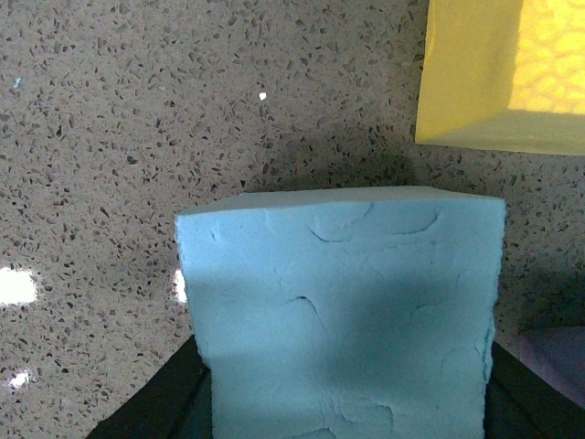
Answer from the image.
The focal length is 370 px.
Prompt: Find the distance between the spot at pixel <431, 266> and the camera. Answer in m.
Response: roughly 0.07 m

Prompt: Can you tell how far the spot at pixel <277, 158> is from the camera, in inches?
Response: roughly 5 in

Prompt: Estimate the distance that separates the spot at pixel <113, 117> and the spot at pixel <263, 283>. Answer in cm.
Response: roughly 9 cm

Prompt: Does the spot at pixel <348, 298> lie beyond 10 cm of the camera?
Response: no

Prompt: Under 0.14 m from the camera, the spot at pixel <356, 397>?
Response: yes

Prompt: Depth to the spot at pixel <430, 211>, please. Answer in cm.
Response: roughly 7 cm

